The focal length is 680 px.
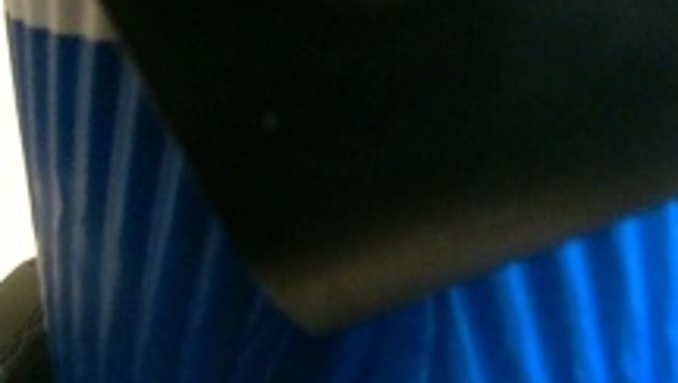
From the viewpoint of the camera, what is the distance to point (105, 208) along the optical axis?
0.166 ft

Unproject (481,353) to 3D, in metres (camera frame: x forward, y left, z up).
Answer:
(0.048, -0.010, -0.012)

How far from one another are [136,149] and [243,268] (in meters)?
0.011

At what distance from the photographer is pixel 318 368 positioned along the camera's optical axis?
0.158 feet

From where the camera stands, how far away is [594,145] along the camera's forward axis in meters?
0.046

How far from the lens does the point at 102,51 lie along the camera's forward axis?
4.7 cm

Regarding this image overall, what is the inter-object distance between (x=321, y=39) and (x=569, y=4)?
0.049ft

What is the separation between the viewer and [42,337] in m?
0.069

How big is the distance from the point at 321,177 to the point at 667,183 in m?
0.024

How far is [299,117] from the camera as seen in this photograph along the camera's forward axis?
1.72 inches

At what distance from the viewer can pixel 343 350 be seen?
0.048 meters

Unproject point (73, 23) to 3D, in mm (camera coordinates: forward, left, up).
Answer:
(48, 19, 12)

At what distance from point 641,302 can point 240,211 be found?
0.031 m

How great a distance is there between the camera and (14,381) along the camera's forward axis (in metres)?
0.063

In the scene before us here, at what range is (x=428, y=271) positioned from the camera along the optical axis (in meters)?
0.046

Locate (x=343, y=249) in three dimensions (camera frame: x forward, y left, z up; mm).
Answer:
(46, 0, -4)

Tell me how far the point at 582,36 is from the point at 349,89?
14 mm
